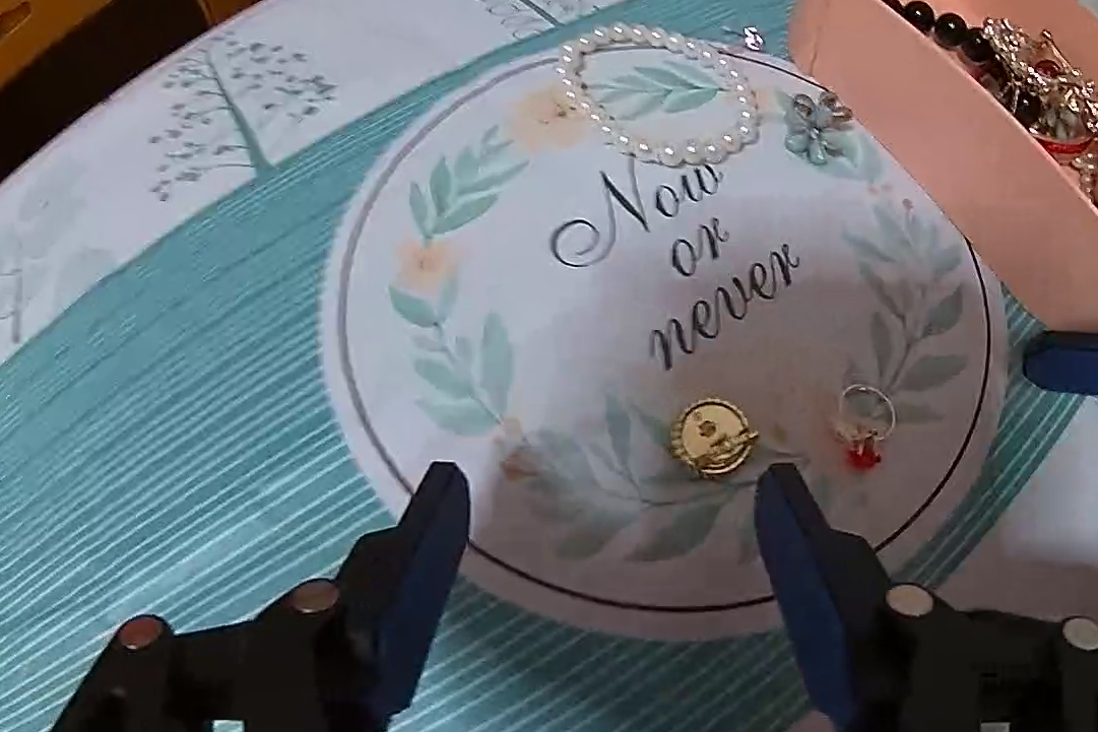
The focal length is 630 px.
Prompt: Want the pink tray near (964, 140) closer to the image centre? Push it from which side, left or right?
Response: right

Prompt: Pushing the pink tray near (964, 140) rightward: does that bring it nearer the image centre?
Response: no

